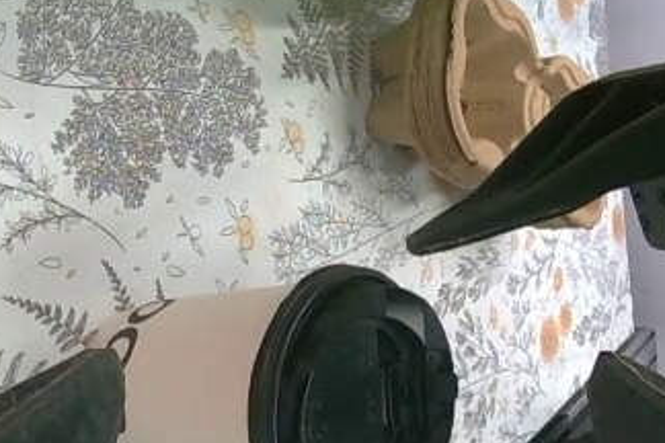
Input: Please check if the fingers are aligned to the cup at (300,398) within 1.2 in. Answer yes or no.
Output: no
